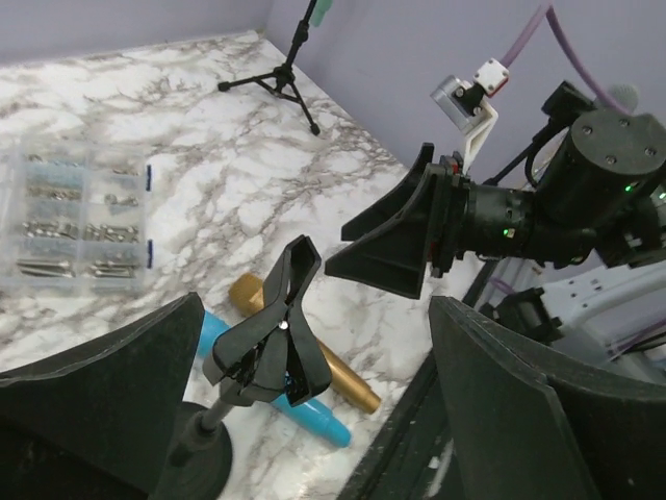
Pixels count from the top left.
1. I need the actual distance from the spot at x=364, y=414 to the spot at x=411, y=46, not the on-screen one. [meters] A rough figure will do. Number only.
0.68
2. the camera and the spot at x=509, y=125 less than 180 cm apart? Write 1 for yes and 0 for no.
1
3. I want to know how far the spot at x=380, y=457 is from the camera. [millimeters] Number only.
491
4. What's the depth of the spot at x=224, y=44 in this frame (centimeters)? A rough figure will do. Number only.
83
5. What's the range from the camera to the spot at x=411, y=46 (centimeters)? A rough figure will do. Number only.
79
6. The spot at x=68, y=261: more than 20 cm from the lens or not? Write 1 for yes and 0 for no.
1
